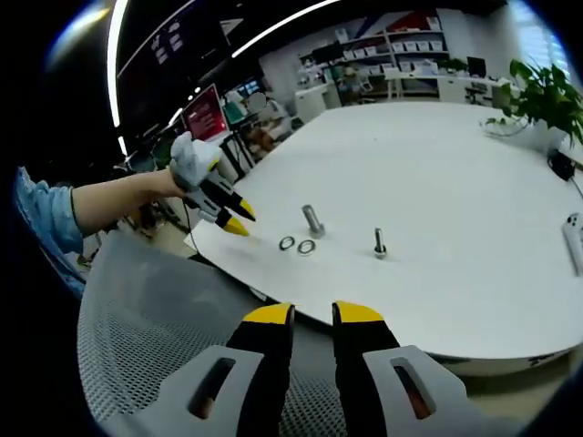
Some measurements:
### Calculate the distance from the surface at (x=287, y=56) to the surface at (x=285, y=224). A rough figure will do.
Approx. 549 cm

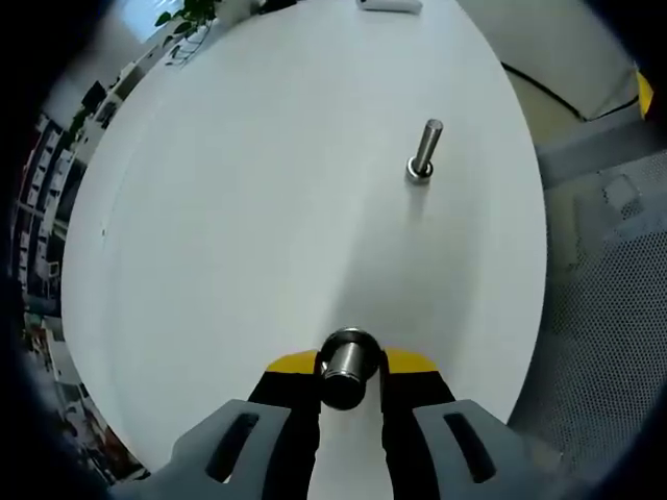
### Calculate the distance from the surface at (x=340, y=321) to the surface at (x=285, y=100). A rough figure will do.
Approx. 22 cm

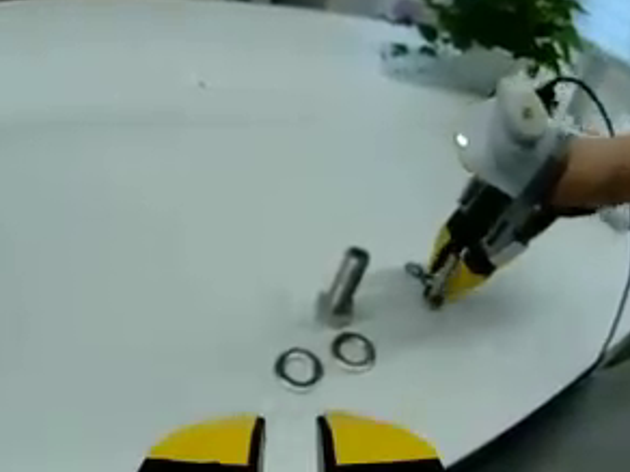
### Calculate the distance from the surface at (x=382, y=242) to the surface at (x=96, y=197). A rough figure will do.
Approx. 29 cm

